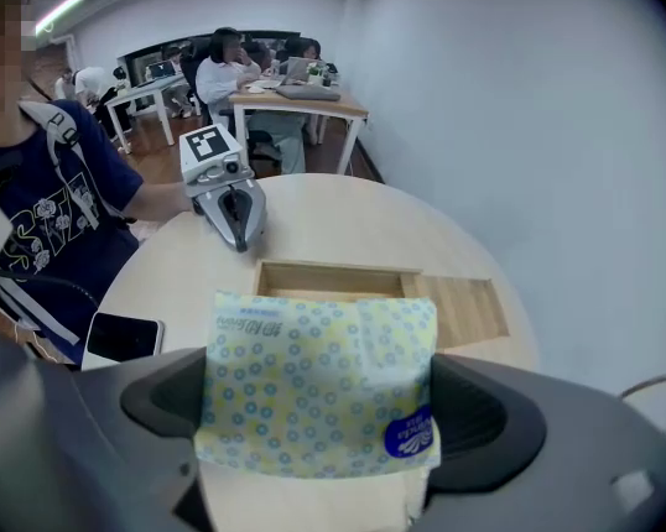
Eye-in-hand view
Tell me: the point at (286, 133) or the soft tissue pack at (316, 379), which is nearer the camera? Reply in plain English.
The soft tissue pack at (316, 379), it seems.

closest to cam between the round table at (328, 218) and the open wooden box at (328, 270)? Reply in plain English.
The open wooden box, I think.

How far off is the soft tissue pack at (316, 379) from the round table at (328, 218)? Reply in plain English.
346 mm

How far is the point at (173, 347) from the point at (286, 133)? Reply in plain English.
Roughly 1384 mm.

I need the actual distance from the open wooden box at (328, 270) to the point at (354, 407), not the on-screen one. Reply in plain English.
Approximately 179 mm.

